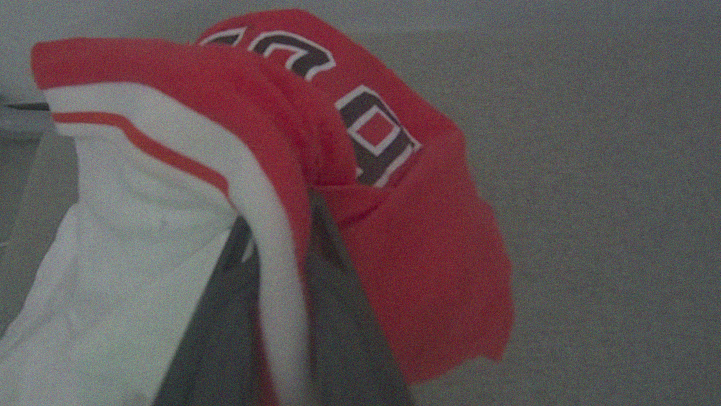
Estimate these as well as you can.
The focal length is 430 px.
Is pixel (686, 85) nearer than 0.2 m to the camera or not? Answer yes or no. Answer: No.
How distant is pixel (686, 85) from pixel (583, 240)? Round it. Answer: About 0.16 m.
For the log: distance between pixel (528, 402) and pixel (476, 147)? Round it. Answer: About 0.15 m.
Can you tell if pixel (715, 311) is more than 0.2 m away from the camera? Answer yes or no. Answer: Yes.
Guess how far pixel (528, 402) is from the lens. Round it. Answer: About 0.24 m.
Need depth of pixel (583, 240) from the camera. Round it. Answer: About 0.27 m.
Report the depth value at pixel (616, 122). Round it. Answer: About 0.31 m.
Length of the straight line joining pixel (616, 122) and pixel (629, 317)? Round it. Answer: About 0.13 m.
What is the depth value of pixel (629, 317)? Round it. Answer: About 0.26 m.
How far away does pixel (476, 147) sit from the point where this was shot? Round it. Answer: About 0.29 m.
